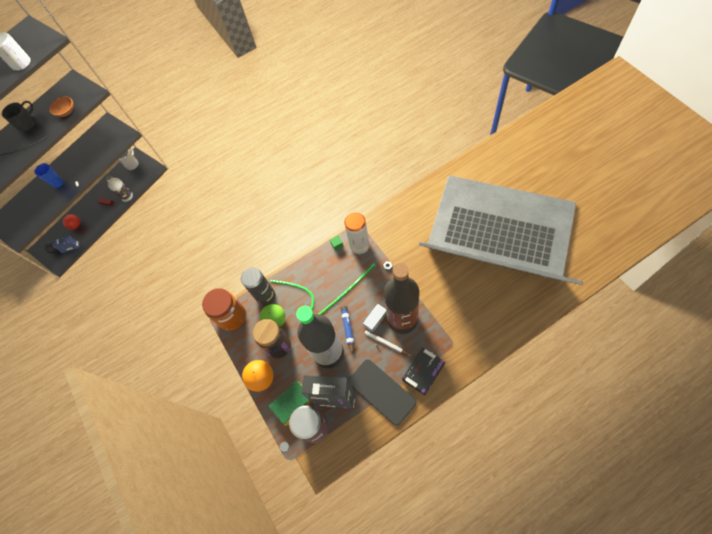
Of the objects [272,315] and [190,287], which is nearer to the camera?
[272,315]

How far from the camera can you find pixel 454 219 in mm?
1275

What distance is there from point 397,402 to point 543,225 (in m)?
0.591

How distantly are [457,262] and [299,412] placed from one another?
54.8 cm

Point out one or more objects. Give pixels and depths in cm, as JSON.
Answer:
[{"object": "laptop", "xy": [504, 227], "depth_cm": 125.1}, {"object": "can", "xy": [309, 424], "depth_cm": 98.8}, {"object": "jar", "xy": [223, 309], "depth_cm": 112.6}, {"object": "box", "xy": [375, 318], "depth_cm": 117.0}]

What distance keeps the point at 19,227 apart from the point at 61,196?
0.735 ft

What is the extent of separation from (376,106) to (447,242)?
1585mm

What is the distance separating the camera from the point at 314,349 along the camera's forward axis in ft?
3.251

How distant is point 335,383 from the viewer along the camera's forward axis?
967 millimetres

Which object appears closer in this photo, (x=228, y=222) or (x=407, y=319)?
(x=407, y=319)

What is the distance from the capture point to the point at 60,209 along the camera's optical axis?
2167mm

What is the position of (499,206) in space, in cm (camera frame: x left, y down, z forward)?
(-38.4, -16.0, 127.8)

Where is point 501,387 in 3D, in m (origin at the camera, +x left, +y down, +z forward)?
(-0.588, 0.487, 1.934)

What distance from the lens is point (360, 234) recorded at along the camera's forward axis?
117.5 cm

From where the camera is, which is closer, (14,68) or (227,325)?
(227,325)

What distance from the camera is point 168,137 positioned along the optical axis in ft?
8.740

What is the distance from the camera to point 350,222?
1163mm

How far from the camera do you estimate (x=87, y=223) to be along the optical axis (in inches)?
96.61
